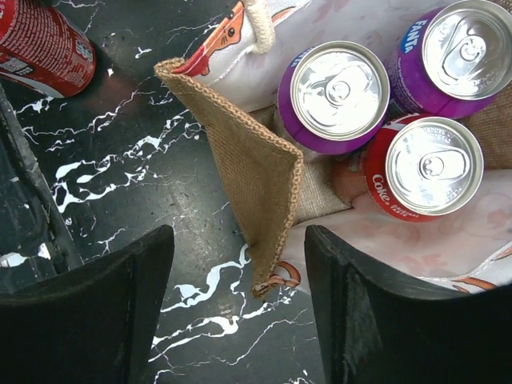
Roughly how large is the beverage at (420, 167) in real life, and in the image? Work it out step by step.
Actual size ≈ 6.4 cm
Opposite edges: (366, 146), (477, 189)
Apparent size = √((477 - 366)² + (189 - 146)²) = 119 px
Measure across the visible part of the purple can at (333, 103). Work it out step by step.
Actual size ≈ 6.0 cm
Opposite edges: (318, 46), (347, 151)
Apparent size = √((347 - 318)² + (151 - 46)²) = 109 px
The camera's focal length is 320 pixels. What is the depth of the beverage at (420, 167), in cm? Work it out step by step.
Depth = focal length · actual size / apparent size = 320 · 6.4 / 119 = 17.2 cm
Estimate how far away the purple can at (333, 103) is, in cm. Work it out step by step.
Depth = focal length · actual size / apparent size = 320 · 6.0 / 109 = 17.6 cm
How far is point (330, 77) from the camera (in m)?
0.171
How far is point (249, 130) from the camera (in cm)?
13.2
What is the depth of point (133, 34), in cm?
28.2
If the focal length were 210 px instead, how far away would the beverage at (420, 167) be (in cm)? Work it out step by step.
Depth = focal length · actual size / apparent size = 210 · 6.4 / 119 = 11.3 cm
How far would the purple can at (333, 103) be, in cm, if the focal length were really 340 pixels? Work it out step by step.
Depth = focal length · actual size / apparent size = 340 · 6.0 / 109 = 18.7 cm
